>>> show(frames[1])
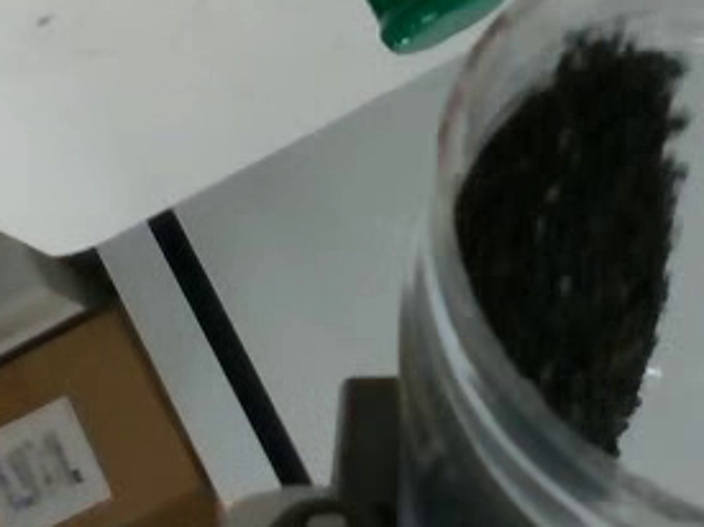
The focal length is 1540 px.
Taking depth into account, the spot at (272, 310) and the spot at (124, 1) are sixty-two centimetres apart.
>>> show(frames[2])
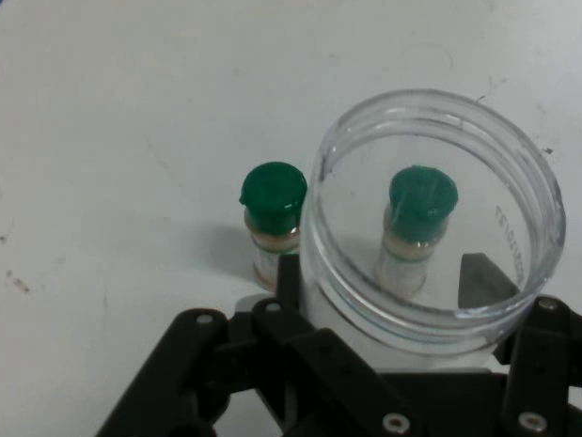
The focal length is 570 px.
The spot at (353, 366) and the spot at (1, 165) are forty-two centimetres apart.
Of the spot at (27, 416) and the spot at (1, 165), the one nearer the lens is the spot at (27, 416).
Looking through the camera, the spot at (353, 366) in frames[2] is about eleven centimetres away.
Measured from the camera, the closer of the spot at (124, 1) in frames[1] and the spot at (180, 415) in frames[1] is the spot at (124, 1) in frames[1].
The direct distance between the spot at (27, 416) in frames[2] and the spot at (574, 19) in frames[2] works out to fifty-four centimetres.
